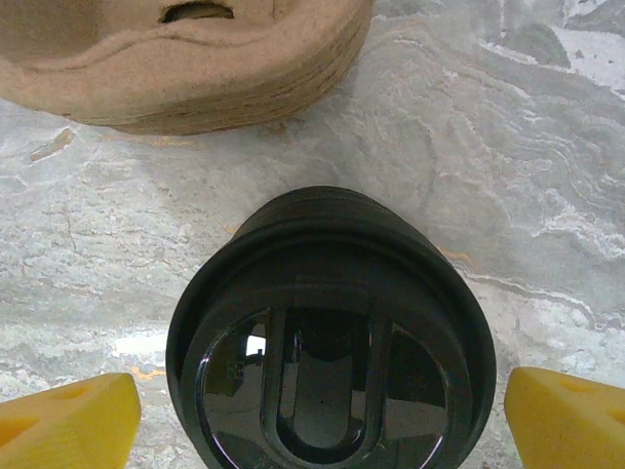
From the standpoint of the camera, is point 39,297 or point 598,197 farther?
point 39,297

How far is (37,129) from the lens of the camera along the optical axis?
0.182 meters

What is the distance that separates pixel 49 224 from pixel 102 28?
0.113 meters

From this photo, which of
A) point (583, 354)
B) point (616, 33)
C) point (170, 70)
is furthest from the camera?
point (583, 354)

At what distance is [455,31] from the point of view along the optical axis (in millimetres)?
164

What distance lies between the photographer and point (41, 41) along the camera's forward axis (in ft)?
0.321

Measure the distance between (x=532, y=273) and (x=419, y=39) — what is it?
114 millimetres

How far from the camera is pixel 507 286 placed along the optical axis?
0.181 metres

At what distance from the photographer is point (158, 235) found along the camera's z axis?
0.613ft

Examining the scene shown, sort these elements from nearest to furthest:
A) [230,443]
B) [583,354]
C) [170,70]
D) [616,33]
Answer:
[170,70] → [230,443] → [616,33] → [583,354]

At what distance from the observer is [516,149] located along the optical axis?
17.1cm

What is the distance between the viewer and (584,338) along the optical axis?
0.183 meters

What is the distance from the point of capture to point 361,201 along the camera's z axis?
15.3 cm

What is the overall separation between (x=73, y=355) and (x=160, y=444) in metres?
0.064

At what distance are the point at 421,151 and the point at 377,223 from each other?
0.089 metres

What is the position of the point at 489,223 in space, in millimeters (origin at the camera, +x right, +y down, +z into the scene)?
(79, -5, 177)

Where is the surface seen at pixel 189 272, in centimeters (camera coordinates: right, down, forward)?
(-5.8, 1.8, 18.9)

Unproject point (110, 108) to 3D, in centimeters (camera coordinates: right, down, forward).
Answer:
(-4.2, -2.6, 8.4)

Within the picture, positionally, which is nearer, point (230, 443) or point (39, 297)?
point (230, 443)

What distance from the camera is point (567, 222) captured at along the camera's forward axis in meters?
0.175

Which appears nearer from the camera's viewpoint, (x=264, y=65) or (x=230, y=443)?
(x=264, y=65)

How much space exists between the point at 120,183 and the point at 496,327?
0.186m

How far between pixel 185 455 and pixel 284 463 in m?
0.135
